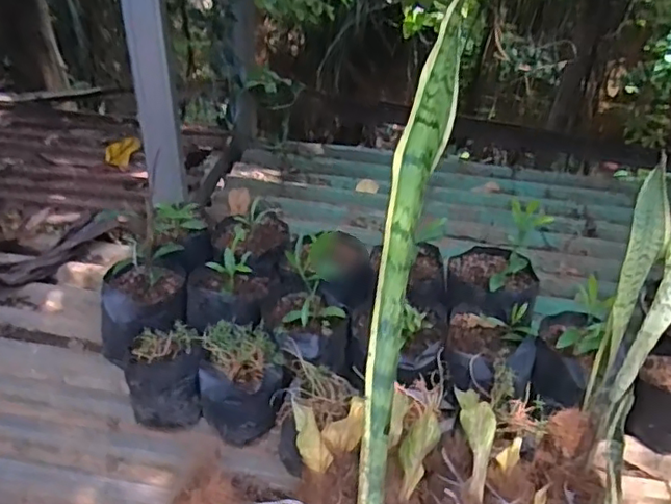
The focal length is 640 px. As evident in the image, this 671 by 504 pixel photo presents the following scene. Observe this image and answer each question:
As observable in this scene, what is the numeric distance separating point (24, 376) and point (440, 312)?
2.479 feet

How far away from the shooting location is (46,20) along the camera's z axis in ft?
7.316

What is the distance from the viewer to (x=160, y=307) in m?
1.099

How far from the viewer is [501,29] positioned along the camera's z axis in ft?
8.782

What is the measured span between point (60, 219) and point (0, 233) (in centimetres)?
12.9

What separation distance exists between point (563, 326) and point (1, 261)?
112.4 cm

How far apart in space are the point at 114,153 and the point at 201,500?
115.0cm

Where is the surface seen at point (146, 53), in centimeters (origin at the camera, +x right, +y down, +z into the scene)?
(-35.7, -37.4, 121.0)

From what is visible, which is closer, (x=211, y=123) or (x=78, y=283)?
(x=78, y=283)

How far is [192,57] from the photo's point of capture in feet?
5.413

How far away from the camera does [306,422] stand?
0.875 meters

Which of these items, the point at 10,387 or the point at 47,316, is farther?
the point at 47,316

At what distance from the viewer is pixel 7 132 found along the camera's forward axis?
6.156 ft

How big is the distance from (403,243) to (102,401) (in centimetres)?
84.9

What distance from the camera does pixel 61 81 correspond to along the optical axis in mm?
2363

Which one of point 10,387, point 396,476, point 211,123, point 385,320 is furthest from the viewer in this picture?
point 211,123

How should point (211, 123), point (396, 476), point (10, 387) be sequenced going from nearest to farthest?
point (396, 476) < point (10, 387) < point (211, 123)

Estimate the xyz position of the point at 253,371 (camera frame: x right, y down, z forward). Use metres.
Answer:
(-0.127, 0.184, 0.991)

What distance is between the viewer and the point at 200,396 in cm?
100.0

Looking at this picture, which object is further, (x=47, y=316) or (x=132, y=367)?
(x=47, y=316)

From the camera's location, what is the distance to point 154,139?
1299 mm

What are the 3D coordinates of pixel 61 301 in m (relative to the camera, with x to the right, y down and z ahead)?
(-0.552, 0.100, 1.293)

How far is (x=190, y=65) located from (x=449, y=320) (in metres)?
1.005
